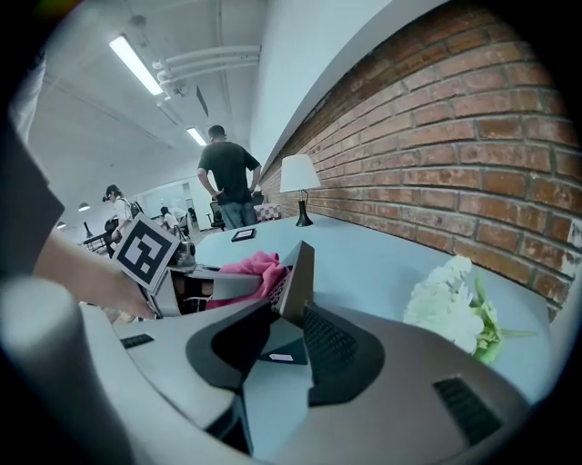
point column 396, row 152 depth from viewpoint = 33.8 cm
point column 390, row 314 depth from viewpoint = 16.8 cm
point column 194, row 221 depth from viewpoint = 450.4 cm
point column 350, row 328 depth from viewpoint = 6.0 cm
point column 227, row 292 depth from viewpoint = 14.4 cm
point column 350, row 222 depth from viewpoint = 65.0 cm
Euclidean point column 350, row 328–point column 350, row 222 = 65.6 cm
